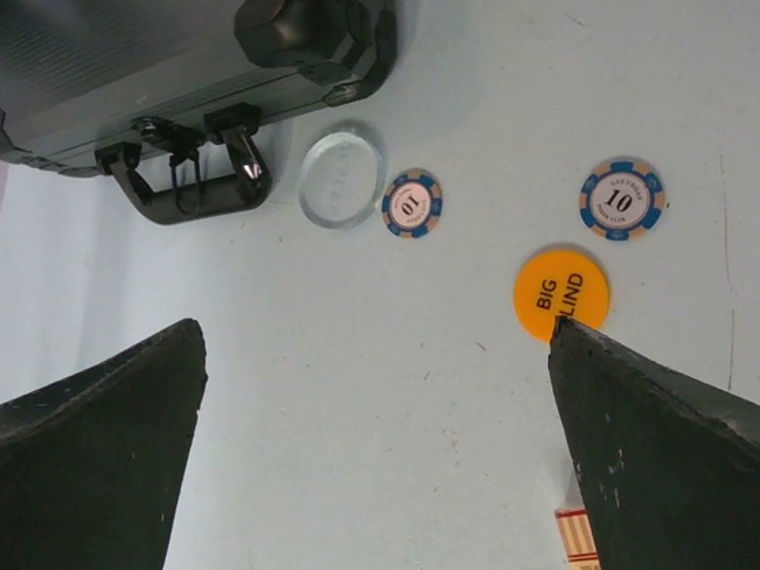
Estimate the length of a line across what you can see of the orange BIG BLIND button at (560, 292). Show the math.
True size ~ 4.8 cm
Edges: (515, 304), (606, 281)
Apparent size = sqrt((606 - 515)**2 + (304 - 281)**2) = 94 px
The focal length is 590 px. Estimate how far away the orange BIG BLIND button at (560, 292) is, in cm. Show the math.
Distance = focal length * true size / apparent size = 590 * 4.8 / 94 = 30.1 cm
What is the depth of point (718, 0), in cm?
28.0
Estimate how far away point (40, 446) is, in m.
0.08
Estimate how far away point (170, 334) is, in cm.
12.8
